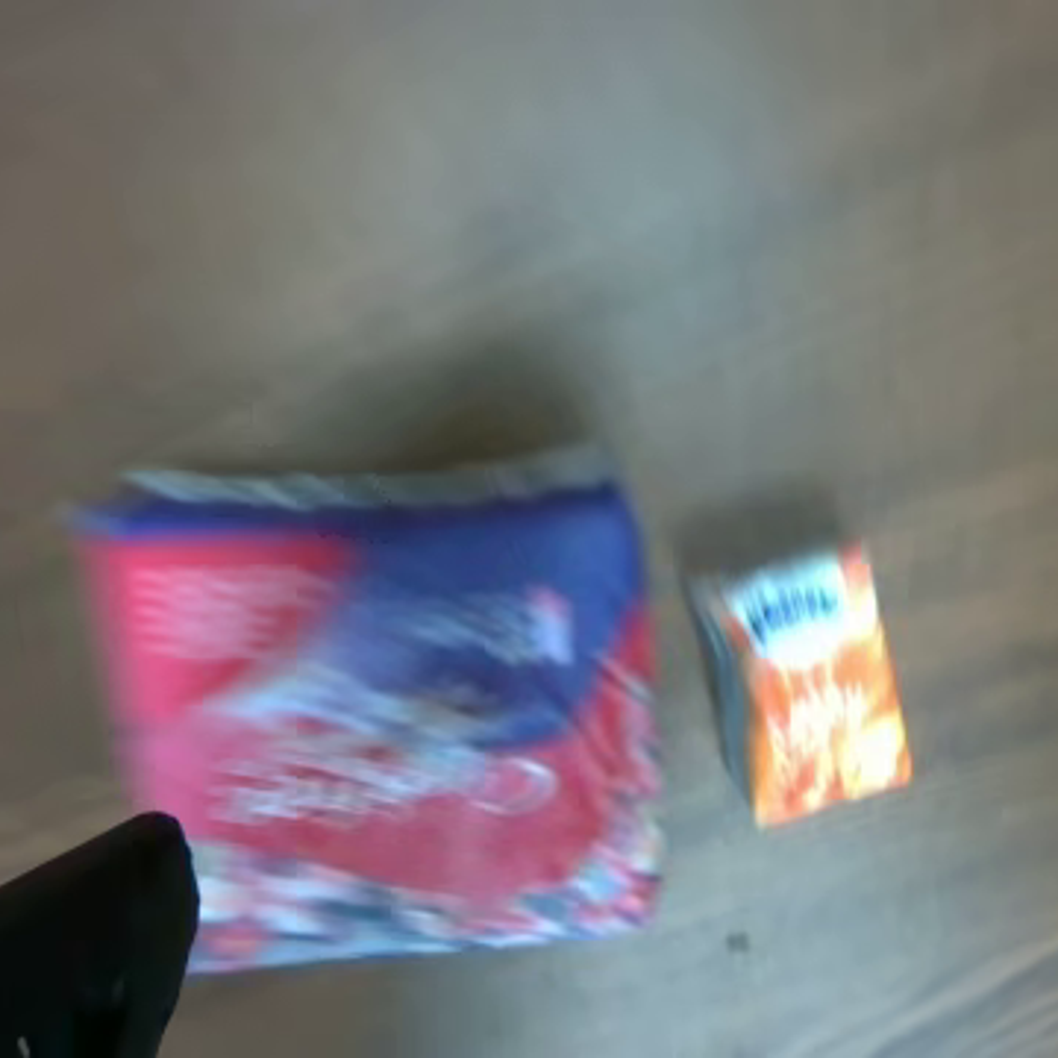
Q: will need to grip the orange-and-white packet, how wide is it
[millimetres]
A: 51 millimetres
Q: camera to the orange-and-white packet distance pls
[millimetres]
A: 274 millimetres
